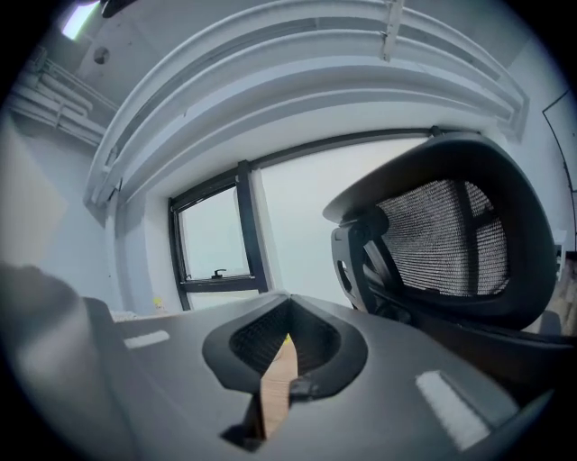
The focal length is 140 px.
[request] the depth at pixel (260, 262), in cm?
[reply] 85.9cm
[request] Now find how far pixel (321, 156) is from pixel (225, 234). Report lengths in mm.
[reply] 947mm
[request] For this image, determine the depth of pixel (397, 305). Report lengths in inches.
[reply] 4.9in
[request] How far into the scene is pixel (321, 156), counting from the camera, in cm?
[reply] 90.3cm
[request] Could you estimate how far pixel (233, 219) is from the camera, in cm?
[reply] 101.5cm
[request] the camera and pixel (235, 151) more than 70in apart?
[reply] no
